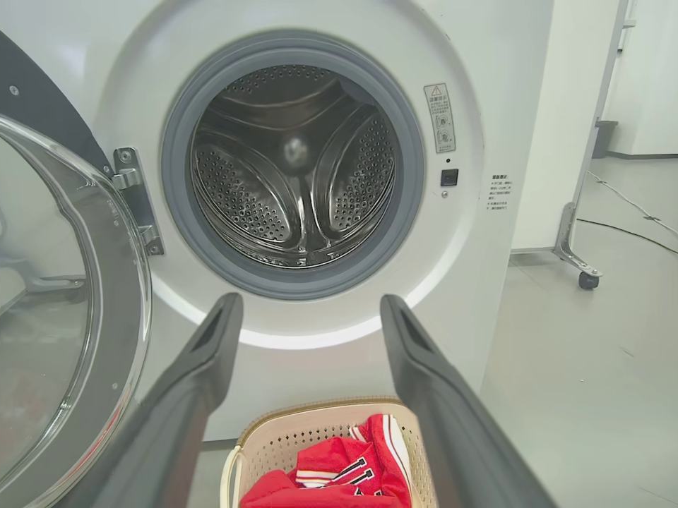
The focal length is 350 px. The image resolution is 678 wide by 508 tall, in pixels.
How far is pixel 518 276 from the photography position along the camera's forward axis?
1.184 m

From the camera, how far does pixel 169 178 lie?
433mm

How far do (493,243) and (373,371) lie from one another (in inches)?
11.50

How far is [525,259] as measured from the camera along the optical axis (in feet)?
4.124

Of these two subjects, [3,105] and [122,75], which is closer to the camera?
[3,105]

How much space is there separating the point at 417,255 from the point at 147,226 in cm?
37.5

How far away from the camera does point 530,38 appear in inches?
15.56

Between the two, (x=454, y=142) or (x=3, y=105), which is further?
(x=454, y=142)

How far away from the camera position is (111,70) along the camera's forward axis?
0.367 meters

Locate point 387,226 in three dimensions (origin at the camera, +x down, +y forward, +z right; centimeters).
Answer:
(-3.7, 48.8, 6.8)

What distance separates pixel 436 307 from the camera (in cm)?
53.9

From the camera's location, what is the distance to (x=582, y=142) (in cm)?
110.8

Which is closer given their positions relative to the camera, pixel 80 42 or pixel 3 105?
pixel 3 105

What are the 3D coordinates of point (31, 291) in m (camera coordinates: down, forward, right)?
(0.033, 0.286, -0.279)

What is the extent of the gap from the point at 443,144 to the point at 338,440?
1.476ft

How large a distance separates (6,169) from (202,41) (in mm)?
237

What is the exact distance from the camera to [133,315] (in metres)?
0.312

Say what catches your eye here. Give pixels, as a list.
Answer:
- cable (663, 245)
